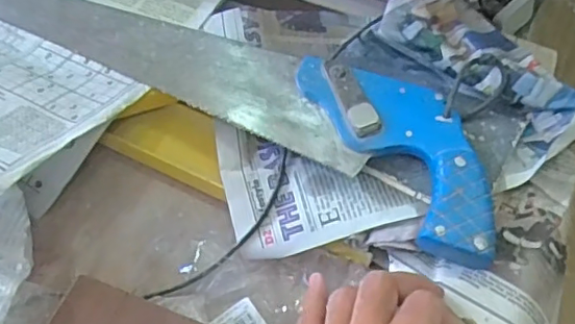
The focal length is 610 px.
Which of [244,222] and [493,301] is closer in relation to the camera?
[493,301]

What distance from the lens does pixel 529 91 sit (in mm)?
425

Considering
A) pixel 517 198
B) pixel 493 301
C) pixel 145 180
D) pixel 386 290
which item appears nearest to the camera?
pixel 386 290

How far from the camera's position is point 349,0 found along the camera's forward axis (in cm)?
51.2

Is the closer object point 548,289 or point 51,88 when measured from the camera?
point 548,289

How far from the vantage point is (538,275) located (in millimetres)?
388

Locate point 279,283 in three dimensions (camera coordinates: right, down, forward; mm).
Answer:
(-5, 85, 426)

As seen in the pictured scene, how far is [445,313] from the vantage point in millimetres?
334

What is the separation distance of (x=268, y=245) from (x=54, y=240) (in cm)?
15.3

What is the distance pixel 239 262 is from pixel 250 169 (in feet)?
0.224

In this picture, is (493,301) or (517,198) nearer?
(493,301)

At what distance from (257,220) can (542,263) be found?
0.620 feet

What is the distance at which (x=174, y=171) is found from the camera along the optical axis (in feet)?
1.502

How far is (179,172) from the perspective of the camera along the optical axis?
453mm

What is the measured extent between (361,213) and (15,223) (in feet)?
0.763

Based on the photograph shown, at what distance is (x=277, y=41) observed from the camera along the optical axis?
0.490m

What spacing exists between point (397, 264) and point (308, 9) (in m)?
0.228

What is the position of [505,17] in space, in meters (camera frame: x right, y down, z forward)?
(0.346, -0.230, 0.967)

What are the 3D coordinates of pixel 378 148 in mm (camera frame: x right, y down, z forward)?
(63, -9, 419)

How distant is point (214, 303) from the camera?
41.3 cm

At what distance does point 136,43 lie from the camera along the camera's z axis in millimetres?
472

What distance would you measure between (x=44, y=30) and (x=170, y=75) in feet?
0.372

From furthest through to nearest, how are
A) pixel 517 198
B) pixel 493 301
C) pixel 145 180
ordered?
1. pixel 145 180
2. pixel 517 198
3. pixel 493 301
